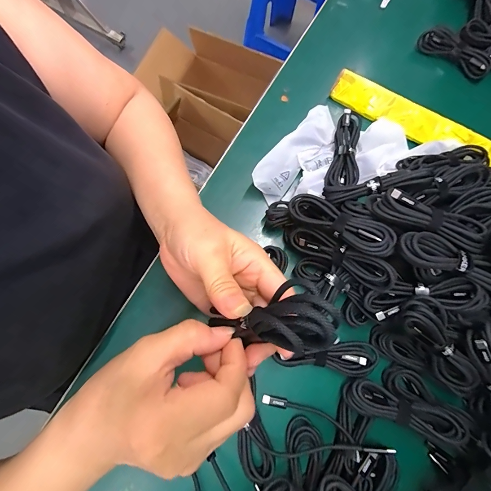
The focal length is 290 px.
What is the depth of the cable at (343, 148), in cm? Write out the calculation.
Opposite edges: (345, 109), (342, 186)
Real span ≈ 9.6 cm
Span in the image = √((345 - 342)² + (186 - 109)²) = 77 px
Distance from the camera = focal length × real span / span in the image = 290 × 9.6 / 77 = 36.2 cm
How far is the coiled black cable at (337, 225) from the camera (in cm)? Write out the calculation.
Opposite edges: (288, 203), (394, 248)
Real span ≈ 11.8 cm
Span in the image = √((394 - 288)² + (248 - 203)²) = 115 px
Distance from the camera = focal length × real span / span in the image = 290 × 11.8 / 115 = 29.8 cm
